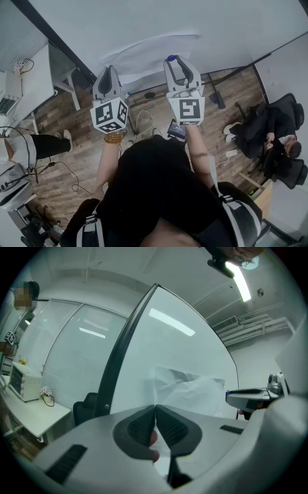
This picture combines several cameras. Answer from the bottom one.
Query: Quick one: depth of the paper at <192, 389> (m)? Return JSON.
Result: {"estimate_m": 0.151}
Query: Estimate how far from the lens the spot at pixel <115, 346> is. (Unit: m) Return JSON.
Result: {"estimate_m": 0.097}
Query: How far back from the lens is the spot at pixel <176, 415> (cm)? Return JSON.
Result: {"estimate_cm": 7.1}
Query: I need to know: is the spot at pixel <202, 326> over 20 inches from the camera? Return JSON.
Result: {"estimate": false}
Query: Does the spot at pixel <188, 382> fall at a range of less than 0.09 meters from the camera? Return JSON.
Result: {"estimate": false}
